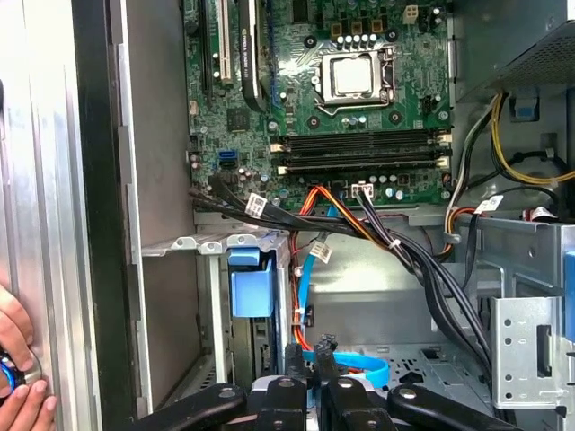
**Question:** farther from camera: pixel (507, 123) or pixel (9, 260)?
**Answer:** Pixel (9, 260)

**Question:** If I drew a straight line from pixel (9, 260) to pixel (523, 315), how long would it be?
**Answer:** Around 47.5 cm

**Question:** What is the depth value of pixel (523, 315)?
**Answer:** Around 18.7 cm

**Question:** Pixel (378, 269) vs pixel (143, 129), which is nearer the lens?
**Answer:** Pixel (143, 129)

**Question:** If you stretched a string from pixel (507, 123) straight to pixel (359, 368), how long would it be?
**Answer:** Around 26.9 cm

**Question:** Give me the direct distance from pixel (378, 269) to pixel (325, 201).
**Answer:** Around 9.0 cm

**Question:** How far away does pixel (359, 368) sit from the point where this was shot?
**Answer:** Around 21.9 cm

